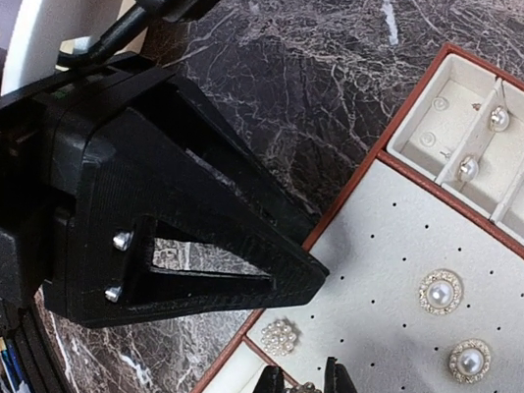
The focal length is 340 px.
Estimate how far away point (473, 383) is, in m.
0.097
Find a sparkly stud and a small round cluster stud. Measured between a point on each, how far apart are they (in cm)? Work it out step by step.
Sparkly stud: pixel (470, 359), depth ≈ 9.8 cm
Small round cluster stud: pixel (278, 334), depth ≈ 12.3 cm
Offset across the image ≈ 6.8 cm
Depth offset = 12.3 − 9.8 = 2.5 cm
Distance = √(offset across the image² + depth offset²) = √(6.8² + 2.5²) = 7.2 cm
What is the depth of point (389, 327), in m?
0.111
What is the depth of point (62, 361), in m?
0.198
